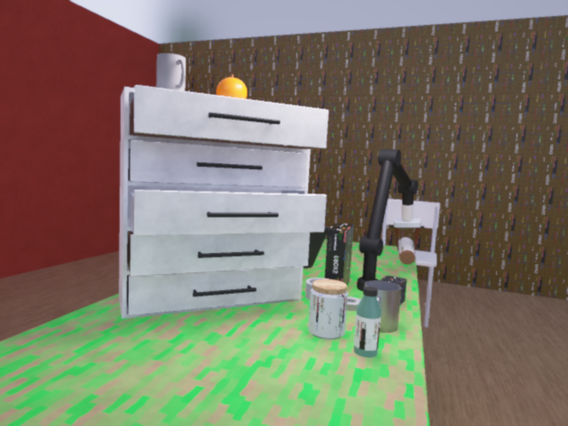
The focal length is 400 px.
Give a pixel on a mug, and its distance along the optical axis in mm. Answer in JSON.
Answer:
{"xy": [170, 72], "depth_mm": 1001}

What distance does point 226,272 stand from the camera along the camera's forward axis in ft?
3.489

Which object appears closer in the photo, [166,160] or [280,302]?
[166,160]

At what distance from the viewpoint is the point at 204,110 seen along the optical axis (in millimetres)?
891

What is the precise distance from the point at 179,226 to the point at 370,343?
1.573ft

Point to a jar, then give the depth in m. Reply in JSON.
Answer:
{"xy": [406, 250], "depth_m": 1.560}

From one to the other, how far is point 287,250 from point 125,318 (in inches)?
17.27

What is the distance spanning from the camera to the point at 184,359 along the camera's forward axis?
0.787 meters

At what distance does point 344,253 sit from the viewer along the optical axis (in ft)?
4.073

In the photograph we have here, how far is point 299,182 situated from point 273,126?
211 mm

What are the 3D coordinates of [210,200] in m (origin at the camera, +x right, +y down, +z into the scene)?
(-0.165, -0.029, 0.903)

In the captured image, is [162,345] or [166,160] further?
[166,160]

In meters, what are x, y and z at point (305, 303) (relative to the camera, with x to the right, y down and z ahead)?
(0.063, 0.263, 1.156)

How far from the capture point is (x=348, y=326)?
3.301 ft

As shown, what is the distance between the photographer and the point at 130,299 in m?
0.968

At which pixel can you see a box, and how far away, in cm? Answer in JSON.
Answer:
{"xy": [339, 252], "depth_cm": 124.6}

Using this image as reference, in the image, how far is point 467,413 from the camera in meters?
1.798

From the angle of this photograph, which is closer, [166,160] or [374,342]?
[374,342]

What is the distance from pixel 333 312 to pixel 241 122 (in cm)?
48.6

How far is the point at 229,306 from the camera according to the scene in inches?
42.97
